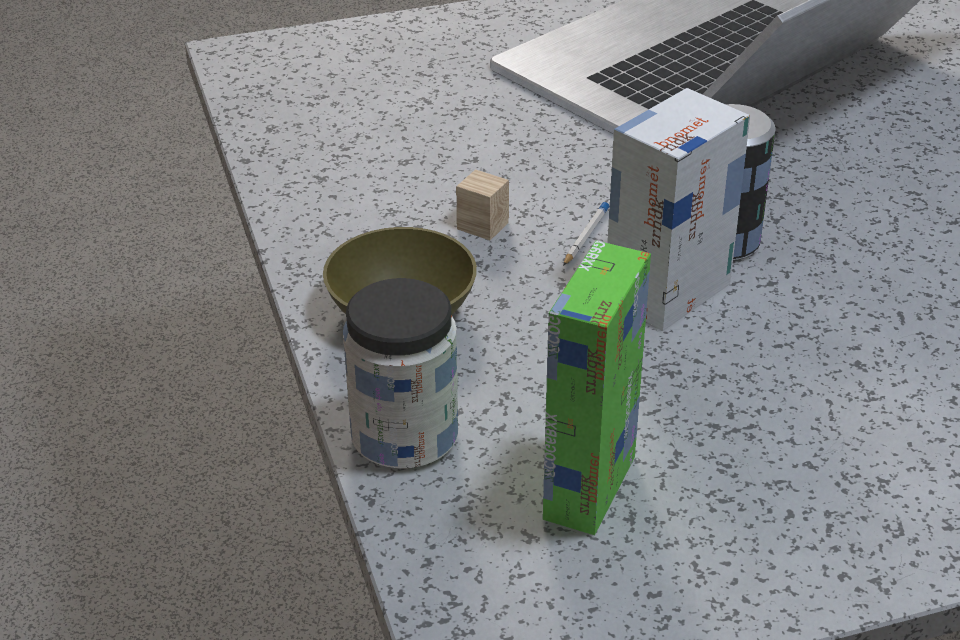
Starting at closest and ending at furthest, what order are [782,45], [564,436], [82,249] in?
1. [564,436]
2. [782,45]
3. [82,249]

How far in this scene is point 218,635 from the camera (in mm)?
1862

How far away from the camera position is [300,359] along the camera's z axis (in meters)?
1.199

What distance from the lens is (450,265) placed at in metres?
1.257

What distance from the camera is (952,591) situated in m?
1.002

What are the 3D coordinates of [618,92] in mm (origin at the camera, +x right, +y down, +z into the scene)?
(139, -228, 1510)

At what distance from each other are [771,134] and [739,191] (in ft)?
0.205

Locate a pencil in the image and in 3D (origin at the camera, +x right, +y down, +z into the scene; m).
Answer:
[586,232], at (0.094, -0.077, 1.325)

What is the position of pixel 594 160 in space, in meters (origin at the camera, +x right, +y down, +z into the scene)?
(0.109, -0.152, 1.433)

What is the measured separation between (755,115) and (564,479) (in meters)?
0.403

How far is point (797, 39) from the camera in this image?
134.9 centimetres

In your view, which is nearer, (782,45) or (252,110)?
(782,45)

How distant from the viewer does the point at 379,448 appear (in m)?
1.083

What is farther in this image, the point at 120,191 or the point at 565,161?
the point at 120,191

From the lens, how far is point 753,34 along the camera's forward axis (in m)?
1.609

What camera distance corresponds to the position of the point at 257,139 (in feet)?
4.813

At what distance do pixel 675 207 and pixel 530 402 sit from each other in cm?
18.6

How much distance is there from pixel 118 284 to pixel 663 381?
1.466 m
